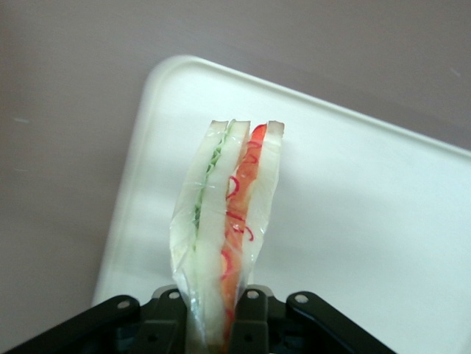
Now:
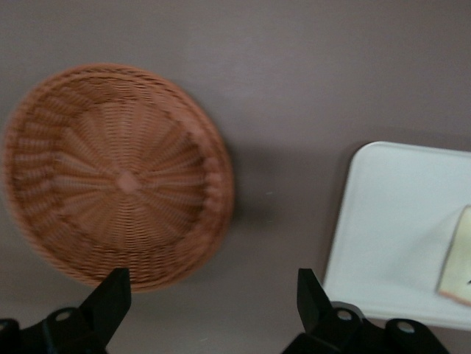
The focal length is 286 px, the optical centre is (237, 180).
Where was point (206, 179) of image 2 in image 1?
out of view
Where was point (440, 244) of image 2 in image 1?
[290, 255]
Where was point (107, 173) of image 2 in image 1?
out of view
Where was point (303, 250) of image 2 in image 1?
[75, 230]
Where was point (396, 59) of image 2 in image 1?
out of view
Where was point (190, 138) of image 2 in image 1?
out of view
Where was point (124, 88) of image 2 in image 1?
out of view
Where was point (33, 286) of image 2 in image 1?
out of view
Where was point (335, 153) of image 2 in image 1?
[134, 74]
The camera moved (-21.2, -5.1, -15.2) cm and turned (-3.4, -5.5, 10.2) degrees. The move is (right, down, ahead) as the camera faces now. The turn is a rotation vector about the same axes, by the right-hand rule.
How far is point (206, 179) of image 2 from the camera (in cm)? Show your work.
Match in image 1: out of view, so can't triangulate
Depth ≈ 38.5 cm
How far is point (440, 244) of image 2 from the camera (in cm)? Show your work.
Match in image 1: (290, 255)
Lens distortion: small
Without the rotation = (290, 255) rotated by (3.4, 5.5, -10.2) degrees = (329, 226)
Shift in x = 329 - 440 = -111 px
Pixels from centre = 329 - 237 = 92 px
Depth = (focal length × move right - pixels from centre × move ahead) / shift = (286 × (-21.2) - 92 × (-15.2)) / (-111) = (-6063.2 - (-1398.4)) / (-111) = -4664.8 / (-111) = 42.0 cm
